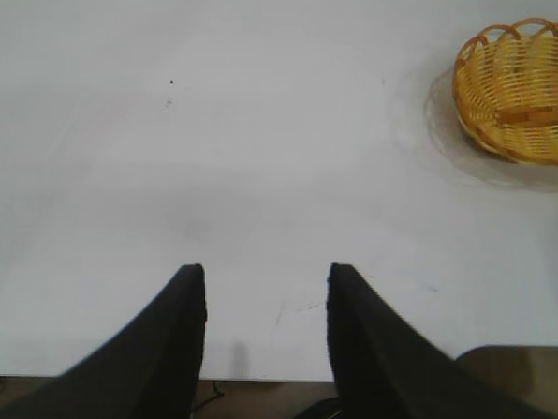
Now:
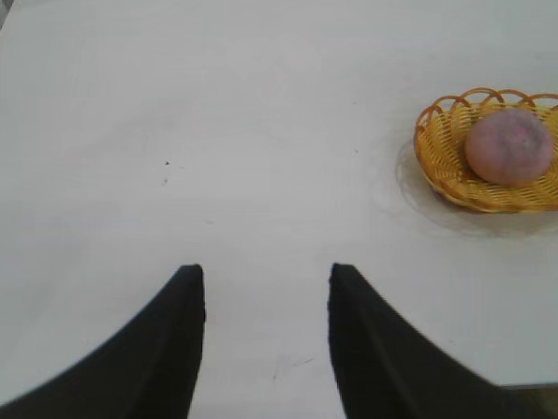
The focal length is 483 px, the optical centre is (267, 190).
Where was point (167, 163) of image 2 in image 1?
[171, 82]
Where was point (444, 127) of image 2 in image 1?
[486, 61]
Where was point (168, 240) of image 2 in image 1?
[172, 170]
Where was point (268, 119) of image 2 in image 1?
[286, 38]
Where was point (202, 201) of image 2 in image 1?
[209, 128]
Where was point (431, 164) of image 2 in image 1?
[466, 103]
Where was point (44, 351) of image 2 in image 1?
[41, 280]
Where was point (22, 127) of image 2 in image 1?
[14, 31]
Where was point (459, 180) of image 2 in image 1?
[494, 123]
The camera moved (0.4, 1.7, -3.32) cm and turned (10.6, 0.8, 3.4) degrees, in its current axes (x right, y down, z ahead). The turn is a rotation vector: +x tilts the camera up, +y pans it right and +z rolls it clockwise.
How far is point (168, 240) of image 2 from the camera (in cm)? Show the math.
Same point in image 1: (172, 170)
Lens distortion: small
Corrected for the turn = (172, 170) rotated by (-10.6, -0.8, -3.4) degrees = (166, 266)
Shift in y = 266 - 240 = 26 px
Pixels from centre = 266 - 190 = 76 px
Depth = (focal length · move down - pixels from centre · move ahead) / shift = (483 · 1.7 - 76 · (-3.32)) / 26 = (821.1 - (-252.32)) / 26 = 1073.42 / 26 = 41.3 cm
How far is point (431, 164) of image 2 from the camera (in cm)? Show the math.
Same point in image 1: (466, 103)
Lens distortion: small
Corrected for the turn = (466, 103) rotated by (-10.6, -0.8, -3.4) degrees = (452, 182)
Shift in x = 452 - 431 = 21 px
Pixels from centre = 452 - 267 = 185 px
Depth = (focal length · move right - pixels from centre · move ahead) / shift = (483 · 0.4 - 185 · (-3.32)) / 21 = (193.2 - (-614.2)) / 21 = 807.4 / 21 = 38.4 cm
